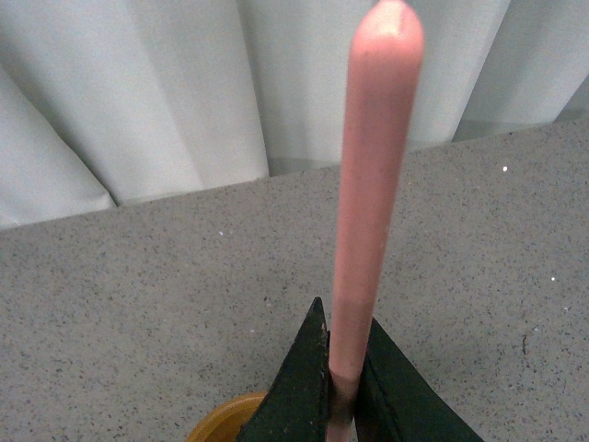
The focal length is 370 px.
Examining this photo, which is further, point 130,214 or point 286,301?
point 130,214

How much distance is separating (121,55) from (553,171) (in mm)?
417

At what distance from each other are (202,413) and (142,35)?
275mm

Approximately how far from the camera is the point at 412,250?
0.341 metres

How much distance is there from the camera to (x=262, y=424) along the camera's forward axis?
59 millimetres

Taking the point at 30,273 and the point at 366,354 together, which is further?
the point at 30,273

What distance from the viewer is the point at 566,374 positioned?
27.9 centimetres

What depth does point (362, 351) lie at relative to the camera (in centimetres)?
7.1

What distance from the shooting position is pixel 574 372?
0.916ft

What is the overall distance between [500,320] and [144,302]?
1.008 feet

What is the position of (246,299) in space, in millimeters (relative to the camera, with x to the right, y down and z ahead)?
(-43, 65, 323)

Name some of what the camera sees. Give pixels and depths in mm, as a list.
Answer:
- salmon-pink chopstick [369,184]: 51 mm

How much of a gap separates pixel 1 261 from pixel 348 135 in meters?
0.430

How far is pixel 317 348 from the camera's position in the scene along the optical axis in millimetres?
77

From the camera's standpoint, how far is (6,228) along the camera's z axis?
0.377m

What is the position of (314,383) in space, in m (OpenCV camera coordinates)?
(0.004, 0.029, 0.068)

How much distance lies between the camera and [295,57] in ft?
1.024

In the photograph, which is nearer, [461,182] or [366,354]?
[366,354]
